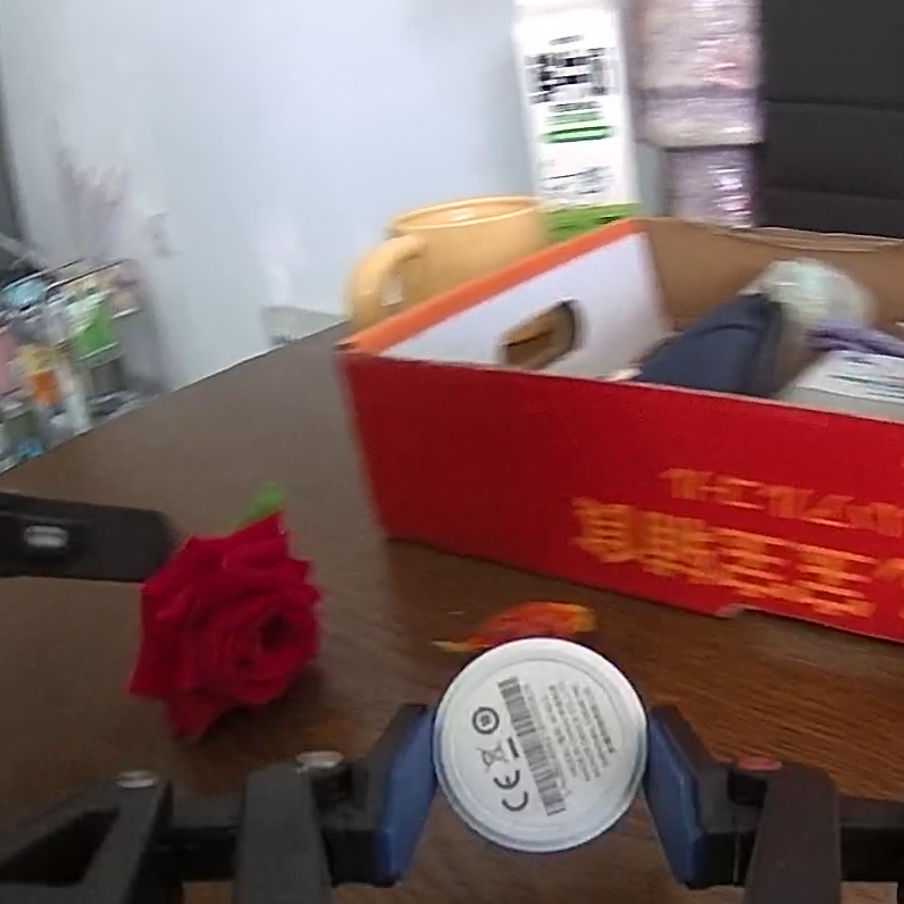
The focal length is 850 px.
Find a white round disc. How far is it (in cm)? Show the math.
Location: (536, 738)
Opposite edges: (541, 638), (541, 853)
Size in the image = 853 - 638 = 215 px
Actual size: about 3.3 cm
Depth = focal length * actual size / size in the image = 850 * 3.3 / 215 = 13.0 cm
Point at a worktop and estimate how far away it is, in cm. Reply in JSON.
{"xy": [842, 714], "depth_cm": 19.9}
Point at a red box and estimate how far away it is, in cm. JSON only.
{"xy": [823, 549], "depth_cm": 20.7}
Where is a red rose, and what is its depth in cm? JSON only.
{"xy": [233, 617], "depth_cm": 21.3}
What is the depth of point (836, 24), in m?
0.467
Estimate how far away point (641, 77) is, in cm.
56.7
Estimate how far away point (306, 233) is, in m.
1.176
